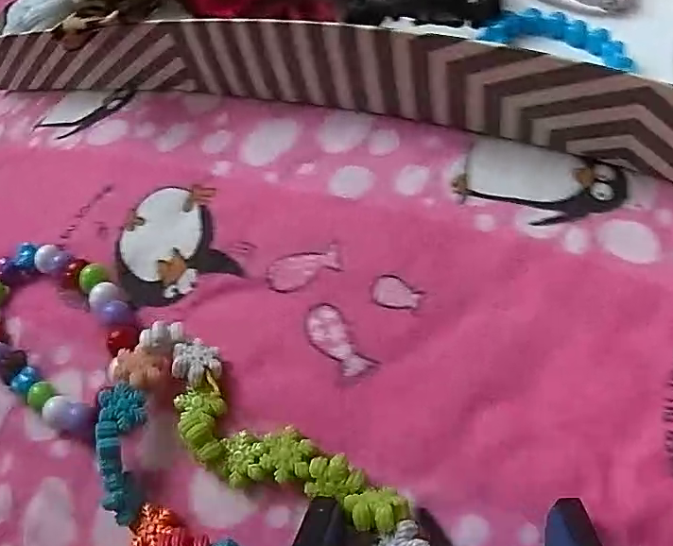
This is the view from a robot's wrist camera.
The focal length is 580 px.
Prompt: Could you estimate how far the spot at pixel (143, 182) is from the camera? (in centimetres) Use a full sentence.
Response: The photo places the spot at pixel (143, 182) at a depth of 19.4 cm.

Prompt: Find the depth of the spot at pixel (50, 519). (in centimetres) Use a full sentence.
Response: The spot at pixel (50, 519) has a depth from the camera of 13.1 cm.

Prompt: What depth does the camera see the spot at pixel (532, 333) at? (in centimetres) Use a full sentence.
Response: The range from the camera to the spot at pixel (532, 333) is 13.6 cm.

